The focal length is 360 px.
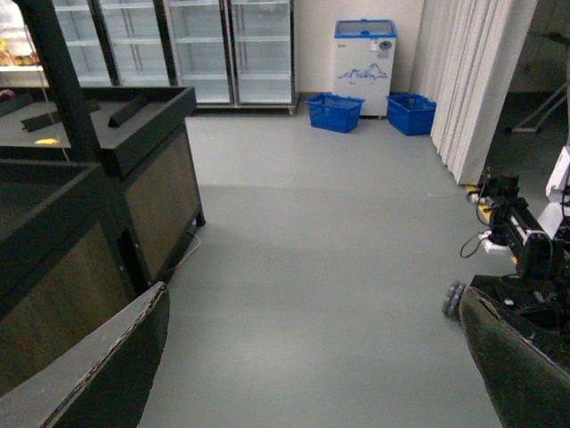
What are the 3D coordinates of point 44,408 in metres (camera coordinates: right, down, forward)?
(-0.040, 0.032, 0.058)

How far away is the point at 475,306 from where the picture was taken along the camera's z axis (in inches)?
3.65

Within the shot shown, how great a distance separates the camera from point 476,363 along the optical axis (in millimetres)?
93

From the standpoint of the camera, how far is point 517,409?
7.9cm

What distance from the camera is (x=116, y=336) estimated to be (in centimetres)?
7.5

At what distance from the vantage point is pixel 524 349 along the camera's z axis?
7.6 centimetres

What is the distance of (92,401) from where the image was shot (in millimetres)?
67

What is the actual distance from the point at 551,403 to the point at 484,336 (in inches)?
0.79

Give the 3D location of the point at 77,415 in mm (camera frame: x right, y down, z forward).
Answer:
(-37, 36, 63)

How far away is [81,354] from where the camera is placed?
0.231 ft

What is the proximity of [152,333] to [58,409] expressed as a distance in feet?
0.10

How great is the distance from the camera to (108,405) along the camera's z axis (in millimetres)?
72

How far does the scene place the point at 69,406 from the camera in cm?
6.1

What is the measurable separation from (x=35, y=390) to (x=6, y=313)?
0.80m

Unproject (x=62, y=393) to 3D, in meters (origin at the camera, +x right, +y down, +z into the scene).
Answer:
(-0.039, 0.031, 0.061)
